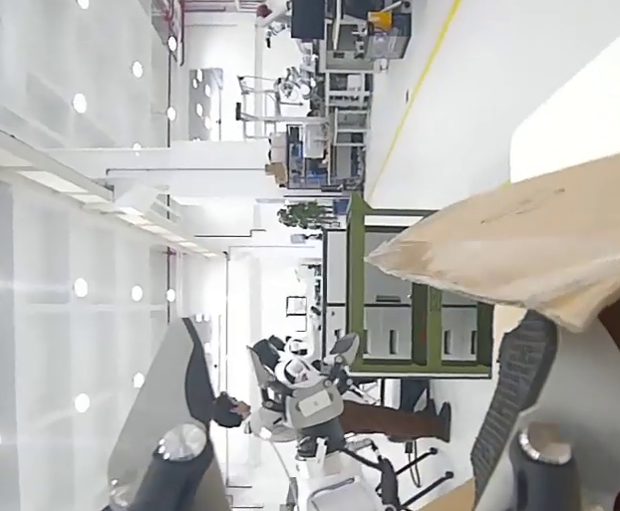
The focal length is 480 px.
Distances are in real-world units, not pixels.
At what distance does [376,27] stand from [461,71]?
201.5 centimetres

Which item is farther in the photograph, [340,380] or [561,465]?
[340,380]

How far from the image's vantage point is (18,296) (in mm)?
5191

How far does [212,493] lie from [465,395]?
277.0 cm

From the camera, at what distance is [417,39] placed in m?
4.011

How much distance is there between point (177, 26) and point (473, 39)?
5.722 m

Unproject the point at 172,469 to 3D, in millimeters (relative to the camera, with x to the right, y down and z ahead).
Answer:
(-25, 38, 81)

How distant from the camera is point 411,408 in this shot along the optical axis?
10.628 feet

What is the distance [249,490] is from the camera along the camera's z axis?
623.1 centimetres

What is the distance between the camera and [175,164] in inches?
244.77

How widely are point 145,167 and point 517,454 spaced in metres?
6.616

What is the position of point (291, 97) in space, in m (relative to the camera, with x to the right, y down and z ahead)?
(-0.307, -2.123, 6.800)

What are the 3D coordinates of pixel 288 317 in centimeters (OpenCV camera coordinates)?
(-38.1, 88.8, 676.6)

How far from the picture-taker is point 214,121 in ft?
23.787

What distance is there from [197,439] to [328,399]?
494 millimetres

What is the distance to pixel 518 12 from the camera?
2.100 m

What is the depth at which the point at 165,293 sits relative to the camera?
738.8 cm

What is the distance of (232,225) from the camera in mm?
7060

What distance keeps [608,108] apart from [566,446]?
0.507 metres
